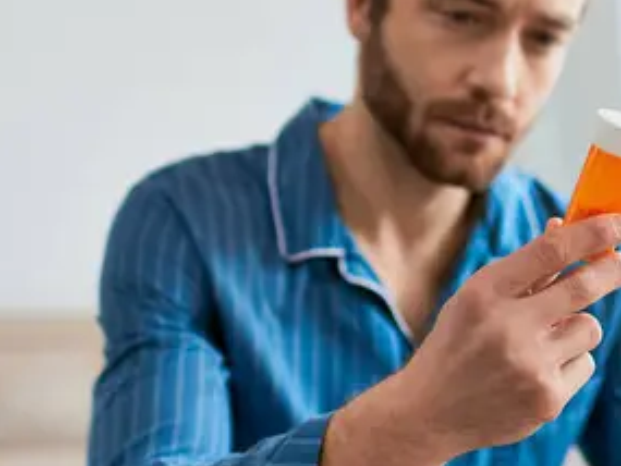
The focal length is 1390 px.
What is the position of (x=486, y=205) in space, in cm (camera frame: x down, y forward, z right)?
(-3, 148, 19)

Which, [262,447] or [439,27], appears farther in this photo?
[439,27]

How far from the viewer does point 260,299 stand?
1336 millimetres

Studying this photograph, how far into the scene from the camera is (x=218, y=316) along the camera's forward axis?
132cm

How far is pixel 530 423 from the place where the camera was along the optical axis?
0.88 m

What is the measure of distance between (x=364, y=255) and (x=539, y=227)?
0.70 feet

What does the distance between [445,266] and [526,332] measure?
63 centimetres

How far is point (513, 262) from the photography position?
85 centimetres

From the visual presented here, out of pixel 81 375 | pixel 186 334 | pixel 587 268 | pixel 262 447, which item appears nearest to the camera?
pixel 587 268

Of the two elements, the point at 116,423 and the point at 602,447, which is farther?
the point at 602,447

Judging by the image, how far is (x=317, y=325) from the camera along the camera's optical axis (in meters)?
1.35

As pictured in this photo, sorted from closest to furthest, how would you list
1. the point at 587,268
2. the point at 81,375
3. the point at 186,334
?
1. the point at 587,268
2. the point at 186,334
3. the point at 81,375

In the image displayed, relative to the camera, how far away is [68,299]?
9.81ft

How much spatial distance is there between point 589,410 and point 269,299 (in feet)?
1.16

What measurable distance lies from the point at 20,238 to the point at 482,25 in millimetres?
1770

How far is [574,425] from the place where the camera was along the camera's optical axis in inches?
54.9

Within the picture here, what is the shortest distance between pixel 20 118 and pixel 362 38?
5.17 ft

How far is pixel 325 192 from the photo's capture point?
4.61 feet

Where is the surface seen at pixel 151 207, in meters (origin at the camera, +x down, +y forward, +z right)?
(-0.02, 1.36, -0.15)

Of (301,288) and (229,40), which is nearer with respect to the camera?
(301,288)

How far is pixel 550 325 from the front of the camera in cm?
85

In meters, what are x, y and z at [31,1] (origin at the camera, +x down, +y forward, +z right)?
(-0.49, 2.99, -0.58)

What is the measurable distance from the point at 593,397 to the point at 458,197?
259 millimetres
